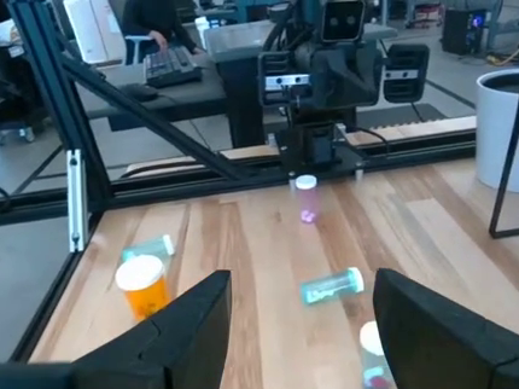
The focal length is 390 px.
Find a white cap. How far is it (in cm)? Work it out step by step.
Pixel: (140, 271)
Edge pixels: (118, 283), (161, 262)
Apparent size = √((161 - 118)² + (283 - 262)²) = 48 px
Physical size ≈ 4.5 cm
Depth = focal length × physical size / apparent size = 390 × 4.5 / 48 = 36.6 cm
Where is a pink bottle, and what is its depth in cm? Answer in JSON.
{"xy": [307, 180], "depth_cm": 51.3}
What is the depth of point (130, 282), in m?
0.373
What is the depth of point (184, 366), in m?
0.063
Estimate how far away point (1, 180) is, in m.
2.985
